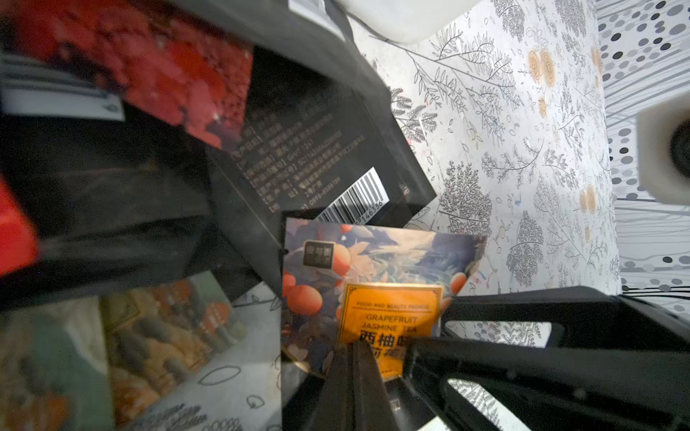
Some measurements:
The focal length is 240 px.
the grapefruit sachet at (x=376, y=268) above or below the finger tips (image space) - above
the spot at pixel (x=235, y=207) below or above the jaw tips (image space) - above
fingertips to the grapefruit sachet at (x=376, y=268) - 4 cm
